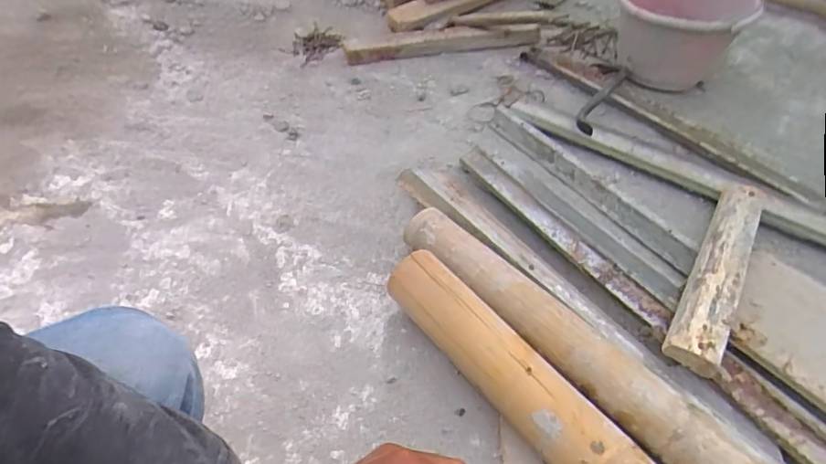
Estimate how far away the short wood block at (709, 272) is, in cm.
67.0
